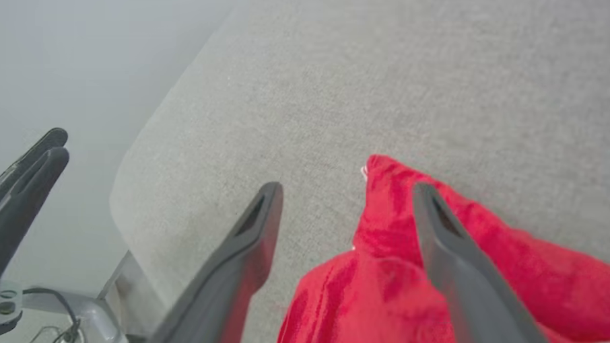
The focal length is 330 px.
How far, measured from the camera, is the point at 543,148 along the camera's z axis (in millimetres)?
170

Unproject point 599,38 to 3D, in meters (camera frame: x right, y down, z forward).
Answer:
(0.181, -0.083, 0.181)

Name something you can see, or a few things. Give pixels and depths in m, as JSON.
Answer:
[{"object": "garment", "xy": [562, 292], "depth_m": 0.127}]

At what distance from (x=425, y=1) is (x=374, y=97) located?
11.2 centimetres

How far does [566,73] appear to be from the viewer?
0.183 metres

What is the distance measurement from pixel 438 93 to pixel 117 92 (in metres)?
0.846

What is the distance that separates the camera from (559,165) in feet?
0.530

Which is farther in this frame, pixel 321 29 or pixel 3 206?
pixel 321 29

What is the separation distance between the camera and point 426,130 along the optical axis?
22.0cm

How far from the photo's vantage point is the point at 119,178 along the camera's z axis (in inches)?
19.26

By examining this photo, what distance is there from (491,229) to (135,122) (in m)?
0.923

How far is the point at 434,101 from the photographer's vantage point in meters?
0.228

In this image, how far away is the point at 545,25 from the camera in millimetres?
207

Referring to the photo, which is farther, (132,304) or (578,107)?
(132,304)

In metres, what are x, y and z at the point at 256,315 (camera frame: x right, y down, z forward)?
(-0.035, 0.104, 0.242)

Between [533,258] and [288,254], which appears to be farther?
[288,254]

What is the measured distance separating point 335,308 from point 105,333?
94.5 centimetres

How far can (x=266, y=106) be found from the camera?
0.343 metres
